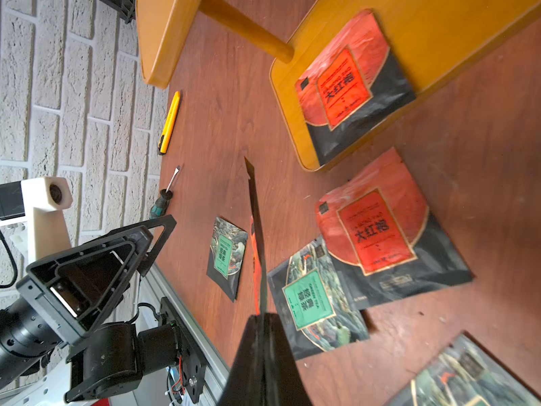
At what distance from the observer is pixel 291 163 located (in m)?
0.236

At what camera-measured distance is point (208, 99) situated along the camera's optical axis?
38.9 cm

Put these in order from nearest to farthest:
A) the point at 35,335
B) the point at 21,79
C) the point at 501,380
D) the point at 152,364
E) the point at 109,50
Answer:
the point at 501,380 < the point at 35,335 < the point at 152,364 < the point at 21,79 < the point at 109,50

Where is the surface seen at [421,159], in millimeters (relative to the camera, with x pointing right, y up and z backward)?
(99, 26, -150)

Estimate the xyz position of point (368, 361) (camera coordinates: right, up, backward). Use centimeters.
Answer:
(7.2, -10.9, -17.2)

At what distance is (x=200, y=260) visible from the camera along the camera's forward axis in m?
0.384

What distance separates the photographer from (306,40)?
0.711 ft

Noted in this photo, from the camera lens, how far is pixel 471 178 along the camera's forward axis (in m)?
0.133

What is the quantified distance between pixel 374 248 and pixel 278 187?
11.4 centimetres

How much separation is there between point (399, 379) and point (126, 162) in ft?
2.231

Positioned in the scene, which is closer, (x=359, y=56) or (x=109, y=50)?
(x=359, y=56)

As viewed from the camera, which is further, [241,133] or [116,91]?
[116,91]

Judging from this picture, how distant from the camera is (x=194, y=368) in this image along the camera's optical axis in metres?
0.352

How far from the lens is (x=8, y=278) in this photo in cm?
48.0

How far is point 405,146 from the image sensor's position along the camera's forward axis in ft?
0.518

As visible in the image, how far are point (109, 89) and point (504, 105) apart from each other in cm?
70.6

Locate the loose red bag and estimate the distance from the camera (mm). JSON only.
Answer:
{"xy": [380, 232], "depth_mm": 167}

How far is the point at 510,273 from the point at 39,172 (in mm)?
742
